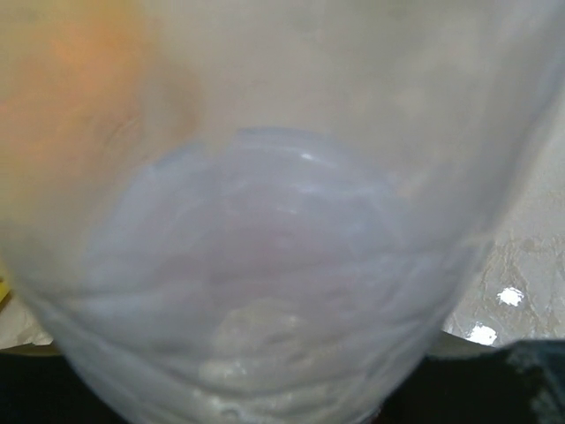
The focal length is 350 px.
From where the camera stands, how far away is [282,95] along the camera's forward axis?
0.965ft

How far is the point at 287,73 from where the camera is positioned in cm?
30.3

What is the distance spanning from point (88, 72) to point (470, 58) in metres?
0.329

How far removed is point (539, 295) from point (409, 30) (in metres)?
0.238

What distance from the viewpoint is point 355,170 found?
0.258 metres

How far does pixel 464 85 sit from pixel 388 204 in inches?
4.91

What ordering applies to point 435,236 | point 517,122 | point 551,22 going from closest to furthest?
point 435,236 → point 517,122 → point 551,22

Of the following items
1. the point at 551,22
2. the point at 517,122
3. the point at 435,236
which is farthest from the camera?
the point at 551,22

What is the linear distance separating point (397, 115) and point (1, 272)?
33.0 centimetres

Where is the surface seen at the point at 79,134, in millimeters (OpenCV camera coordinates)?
(-174, -67, 285)

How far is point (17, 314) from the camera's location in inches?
9.87

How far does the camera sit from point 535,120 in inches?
10.14

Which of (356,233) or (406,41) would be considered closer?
(356,233)

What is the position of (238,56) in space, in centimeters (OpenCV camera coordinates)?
(-4.6, -14.6, 31.7)

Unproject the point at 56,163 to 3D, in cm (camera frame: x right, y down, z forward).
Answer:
(-18.6, -4.1, 27.4)

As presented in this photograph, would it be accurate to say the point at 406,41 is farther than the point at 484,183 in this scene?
Yes

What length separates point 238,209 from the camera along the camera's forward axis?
0.255 meters

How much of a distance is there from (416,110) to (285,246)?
154 millimetres

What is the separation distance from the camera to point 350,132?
0.899 ft

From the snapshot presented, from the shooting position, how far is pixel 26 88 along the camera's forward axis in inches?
11.90

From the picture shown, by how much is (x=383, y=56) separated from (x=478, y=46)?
3.07 inches

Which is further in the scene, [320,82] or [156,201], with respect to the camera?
[320,82]

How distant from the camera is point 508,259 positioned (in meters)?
0.221
